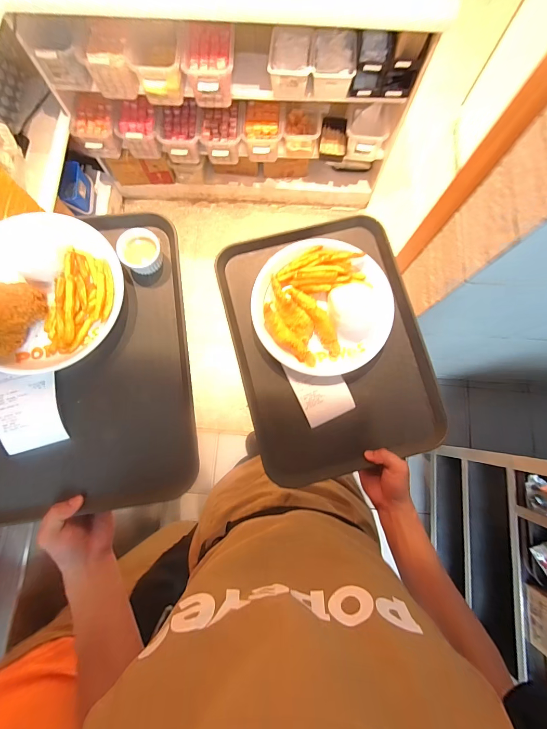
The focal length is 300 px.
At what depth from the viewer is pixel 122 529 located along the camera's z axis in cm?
118.4

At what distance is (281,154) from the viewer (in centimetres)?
158.0

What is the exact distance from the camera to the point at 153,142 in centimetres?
147.9

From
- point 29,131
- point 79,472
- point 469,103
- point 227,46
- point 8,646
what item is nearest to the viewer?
point 79,472

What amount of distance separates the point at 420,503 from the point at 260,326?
4.121 feet

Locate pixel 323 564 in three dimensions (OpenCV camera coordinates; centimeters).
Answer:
(5.4, 21.4, 32.6)

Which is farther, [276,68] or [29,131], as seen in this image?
[29,131]

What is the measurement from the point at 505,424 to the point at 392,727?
5.808 feet

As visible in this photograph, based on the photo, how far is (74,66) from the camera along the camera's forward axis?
1.23 meters

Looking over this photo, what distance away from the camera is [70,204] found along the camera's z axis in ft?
5.12

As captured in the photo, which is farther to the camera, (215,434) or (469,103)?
(469,103)

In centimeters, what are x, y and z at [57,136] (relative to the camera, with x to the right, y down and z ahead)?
(-100.6, -106.4, 142.3)

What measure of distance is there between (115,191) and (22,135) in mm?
473

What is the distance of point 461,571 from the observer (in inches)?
39.99

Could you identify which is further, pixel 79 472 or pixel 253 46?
pixel 253 46

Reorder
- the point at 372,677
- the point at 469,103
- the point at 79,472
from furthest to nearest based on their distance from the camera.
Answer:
the point at 469,103, the point at 79,472, the point at 372,677

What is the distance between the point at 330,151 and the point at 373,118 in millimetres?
246

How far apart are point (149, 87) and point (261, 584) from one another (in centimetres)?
173.3

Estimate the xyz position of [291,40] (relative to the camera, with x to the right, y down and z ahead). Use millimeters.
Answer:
(74, -1327, 1250)

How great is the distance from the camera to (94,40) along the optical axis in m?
1.22

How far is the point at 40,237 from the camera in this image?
0.41m

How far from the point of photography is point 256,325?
479 mm

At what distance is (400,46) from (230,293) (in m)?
1.34
